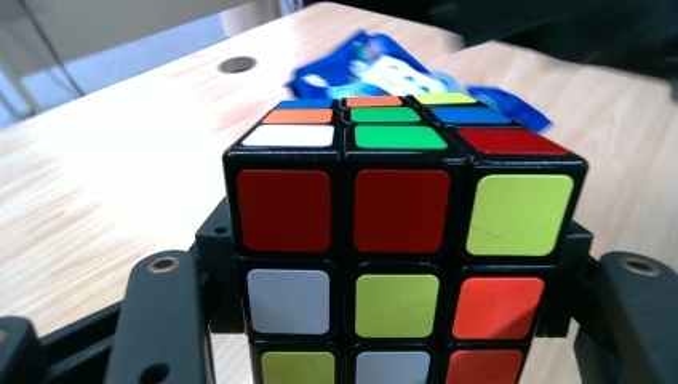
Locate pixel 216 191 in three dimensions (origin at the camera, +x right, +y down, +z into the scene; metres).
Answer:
(-0.100, -0.001, 0.283)

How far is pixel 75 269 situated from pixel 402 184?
263mm

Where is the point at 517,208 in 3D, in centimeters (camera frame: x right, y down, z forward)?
(3.3, 0.3, 6.3)

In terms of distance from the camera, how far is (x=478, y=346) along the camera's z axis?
7.6 cm

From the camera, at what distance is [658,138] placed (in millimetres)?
303

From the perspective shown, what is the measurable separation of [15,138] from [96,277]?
0.780 feet

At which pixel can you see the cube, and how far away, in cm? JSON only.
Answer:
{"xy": [400, 240], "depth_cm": 6.7}

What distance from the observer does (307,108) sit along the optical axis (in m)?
0.09

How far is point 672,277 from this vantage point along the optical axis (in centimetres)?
6.4

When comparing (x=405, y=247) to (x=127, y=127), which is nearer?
(x=405, y=247)

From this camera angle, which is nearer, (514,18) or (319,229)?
(319,229)

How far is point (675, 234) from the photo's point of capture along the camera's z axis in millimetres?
231

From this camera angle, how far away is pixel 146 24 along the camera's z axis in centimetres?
140.8

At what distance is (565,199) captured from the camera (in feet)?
0.21

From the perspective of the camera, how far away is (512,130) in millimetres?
74

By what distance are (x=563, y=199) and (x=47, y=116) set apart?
493 mm

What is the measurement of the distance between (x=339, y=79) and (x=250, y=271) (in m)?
0.30

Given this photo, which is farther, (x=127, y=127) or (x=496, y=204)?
(x=127, y=127)
